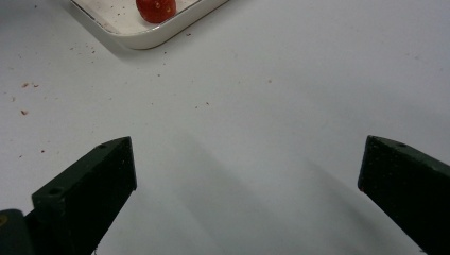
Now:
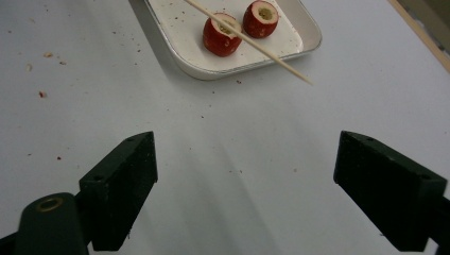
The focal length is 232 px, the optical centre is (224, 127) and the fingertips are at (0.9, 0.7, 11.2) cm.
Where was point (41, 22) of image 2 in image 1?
[17, 67]
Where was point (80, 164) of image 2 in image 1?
[60, 150]
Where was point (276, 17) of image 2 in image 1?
out of view
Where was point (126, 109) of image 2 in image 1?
[91, 97]
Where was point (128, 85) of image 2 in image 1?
[89, 79]
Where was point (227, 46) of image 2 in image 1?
[159, 7]
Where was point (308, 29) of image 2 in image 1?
out of view
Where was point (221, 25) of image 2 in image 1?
out of view
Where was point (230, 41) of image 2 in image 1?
[160, 2]
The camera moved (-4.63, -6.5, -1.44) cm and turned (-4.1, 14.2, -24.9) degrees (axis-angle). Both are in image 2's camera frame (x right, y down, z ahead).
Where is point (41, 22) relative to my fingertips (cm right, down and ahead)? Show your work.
In image 1: (17, 67)
Lens distortion: small
Without the rotation = (17, 67) rotated by (4.1, -14.2, 24.9) degrees = (-57, -99)
Parallax in y = -99 - 22 = -121 px
Pixels from centre = -99 - 127 = -226 px
Depth = (focal length * move down - pixels from centre * move ahead) / parallax = (232 * (-6.5) - (-226) * (-1.44)) / (-121) = (-1508 - 325.44) / (-121) = -1833.44 / (-121) = 15.2 cm
Right of the camera = (x - centre x) * depth / focal length = (41 - 224) * 15.2 / 232 = -12.0 cm
Down from the camera = (y - centre y) * depth / focal length = (22 - 127) * 15.2 / 232 = -6.9 cm
From the fingertips = (right, down, depth) - fingertips = (-12.0, -6.9, 15.2) - (0.9, 0.7, 11.2) = (-12.9, -7.6, 4.0) cm
If I closed now, would that point be between the fingertips? no
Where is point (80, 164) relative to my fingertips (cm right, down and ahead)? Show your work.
In image 1: (60, 150)
Lens distortion: small
Without the rotation = (60, 150) rotated by (4.1, -14.2, 24.9) degrees = (-36, 33)
Parallax in y = 33 - 164 = -131 px
Pixels from centre = 33 - 127 = -94 px
Depth = (focal length * move down - pixels from centre * move ahead) / parallax = (232 * (-6.5) - (-94) * (-1.44)) / (-131) = (-1508 - 135.36) / (-131) = -1643.36 / (-131) = 12.5 cm
Right of the camera = (x - centre x) * depth / focal length = (80 - 224) * 12.5 / 232 = -7.8 cm
Down from the camera = (y - centre y) * depth / focal length = (164 - 127) * 12.5 / 232 = 2.0 cm
From the fingertips = (right, down, depth) - fingertips = (-7.8, 2.0, 12.5) - (0.9, 0.7, 11.2) = (-8.7, 1.3, 1.3) cm
If I closed now, would that point be between the fingertips? no
